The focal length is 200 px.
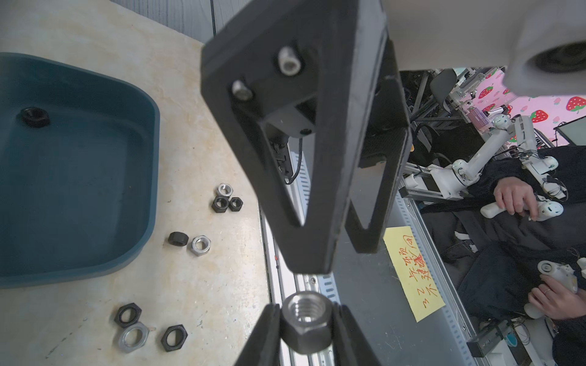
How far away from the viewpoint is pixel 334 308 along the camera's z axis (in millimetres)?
88

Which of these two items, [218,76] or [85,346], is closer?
[218,76]

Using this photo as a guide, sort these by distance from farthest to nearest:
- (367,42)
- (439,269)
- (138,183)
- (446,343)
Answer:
(439,269)
(446,343)
(138,183)
(367,42)

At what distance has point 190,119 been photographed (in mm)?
380

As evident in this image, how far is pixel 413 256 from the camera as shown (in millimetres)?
557

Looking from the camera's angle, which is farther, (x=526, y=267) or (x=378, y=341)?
(x=526, y=267)

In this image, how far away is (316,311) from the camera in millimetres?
95

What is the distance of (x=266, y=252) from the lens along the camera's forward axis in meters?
0.34

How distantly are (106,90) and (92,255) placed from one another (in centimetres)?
20.5

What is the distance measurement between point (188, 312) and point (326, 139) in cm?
28.5

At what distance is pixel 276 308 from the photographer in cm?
8.8

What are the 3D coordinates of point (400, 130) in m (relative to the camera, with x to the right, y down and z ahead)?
(0.064, -0.038, 0.131)

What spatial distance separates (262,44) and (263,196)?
0.05m

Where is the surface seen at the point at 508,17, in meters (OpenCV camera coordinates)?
(0.073, -0.059, 0.072)

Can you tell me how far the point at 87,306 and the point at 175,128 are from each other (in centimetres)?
25.9

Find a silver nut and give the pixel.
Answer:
[306,320]

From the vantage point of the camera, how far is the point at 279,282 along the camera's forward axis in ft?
1.08

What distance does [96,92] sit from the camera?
0.28 metres
